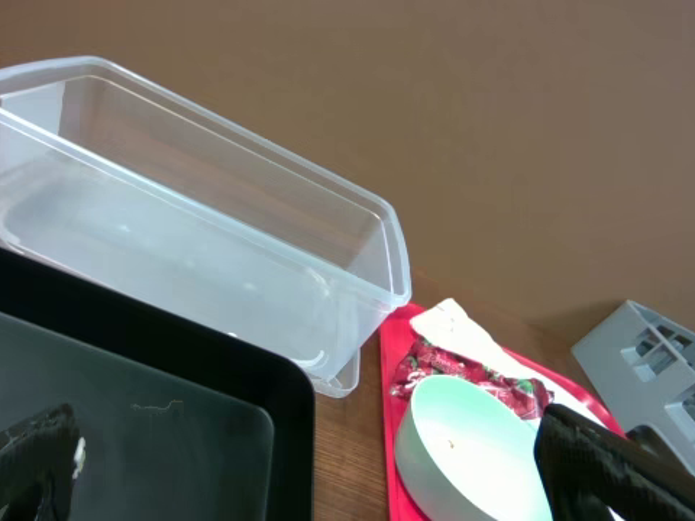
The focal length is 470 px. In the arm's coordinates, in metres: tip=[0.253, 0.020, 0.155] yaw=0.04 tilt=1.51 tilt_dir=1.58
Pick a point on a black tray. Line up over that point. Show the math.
Black tray: pixel (65, 378)
Going straight down, the gripper lands: below the image
Error right in the image ~ -0.076 m
Error up in the image ~ 0.135 m
Image right, in the arm's axes = (cos(yaw), sin(yaw)) = (cos(0.04), sin(0.04)) = (0.999, 0.040)
Image up, in the arm's axes = (-sin(yaw), cos(yaw)) = (-0.040, 0.999)
Move = error right * image right + error up * image up = -0.076 * (0.999, 0.040) + 0.135 * (-0.040, 0.999) = (-0.081, 0.132) m
Goal = tip + move = (0.253, 0.020) + (-0.081, 0.132) = (0.172, 0.152) m
Distance to move = sqrt((-0.081)**2 + 0.132**2) = 0.155 m
Already lined up (within 0.02 m)? 0.155 >= 0.02, so no
